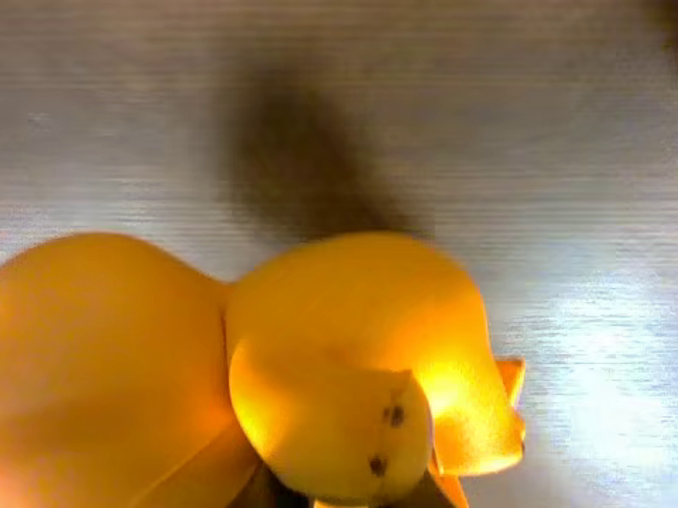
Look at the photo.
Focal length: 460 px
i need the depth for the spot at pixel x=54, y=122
Roughly 13.0 cm from the viewpoint.
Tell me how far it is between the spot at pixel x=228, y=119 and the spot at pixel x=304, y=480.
About 9.7 cm apart.
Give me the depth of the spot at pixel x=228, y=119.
Approximately 12.7 cm.
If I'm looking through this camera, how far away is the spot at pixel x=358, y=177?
About 13.2 cm.
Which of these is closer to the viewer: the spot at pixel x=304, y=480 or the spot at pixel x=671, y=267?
The spot at pixel x=304, y=480, I think.
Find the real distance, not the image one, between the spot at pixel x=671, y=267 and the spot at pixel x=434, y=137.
The distance is about 8.5 cm.
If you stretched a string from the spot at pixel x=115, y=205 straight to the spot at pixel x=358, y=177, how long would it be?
7.4 cm
